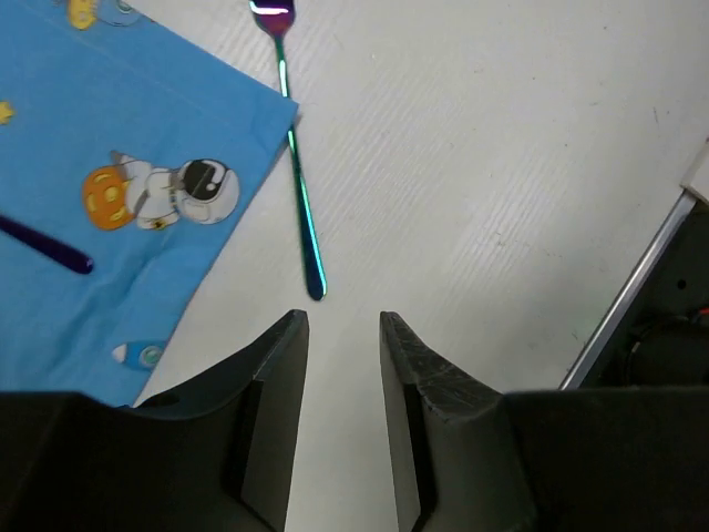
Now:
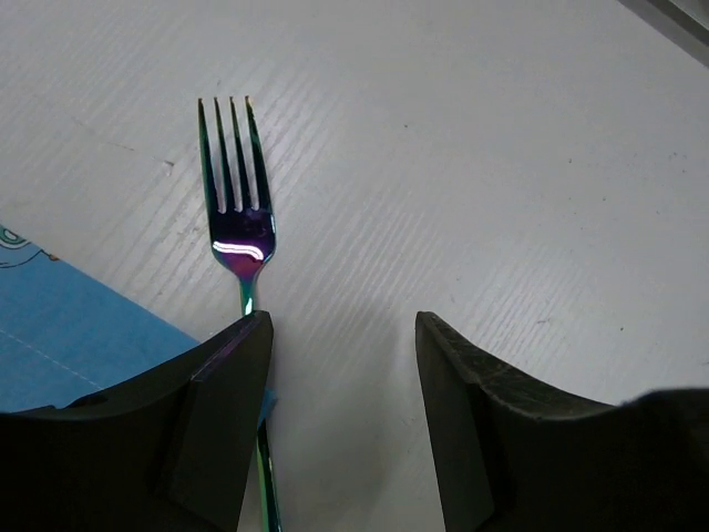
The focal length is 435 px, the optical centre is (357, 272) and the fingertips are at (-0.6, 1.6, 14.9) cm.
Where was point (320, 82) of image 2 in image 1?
out of view
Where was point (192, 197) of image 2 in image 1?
out of view
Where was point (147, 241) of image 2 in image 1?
[212, 10]
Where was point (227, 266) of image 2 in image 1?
[264, 28]
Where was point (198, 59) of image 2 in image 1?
out of view
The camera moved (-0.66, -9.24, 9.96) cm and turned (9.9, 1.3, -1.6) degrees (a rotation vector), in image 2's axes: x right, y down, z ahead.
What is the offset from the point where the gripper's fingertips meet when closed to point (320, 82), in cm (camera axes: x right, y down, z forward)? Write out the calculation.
In image 1: out of view, so can't triangulate
Depth by eye ~ 17.0 cm
Right of the camera = (x - centre x) * depth / focal length = (320 - 357) * 17.0 / 435 = -1.4 cm
Down from the camera = (y - centre y) * depth / focal length = (82 - 272) * 17.0 / 435 = -7.4 cm
Offset = (right, down, depth) - fingertips = (-1.4, -7.4, 17.0) - (-0.6, 1.6, 14.9) = (-0.8, -9.0, 2.1) cm
Is that point where the fingertips would close? no
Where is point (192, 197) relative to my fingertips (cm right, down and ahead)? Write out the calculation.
In image 1: out of view, so can't triangulate
Depth by eye ~ 15.9 cm
Right of the camera = (x - centre x) * depth / focal length = (192 - 357) * 15.9 / 435 = -6.0 cm
Down from the camera = (y - centre y) * depth / focal length = (197 - 272) * 15.9 / 435 = -2.7 cm
Offset = (right, down, depth) - fingertips = (-6.0, -2.7, 15.9) - (-0.6, 1.6, 14.9) = (-5.4, -4.3, 1.0) cm
Is that point where the fingertips would close? no
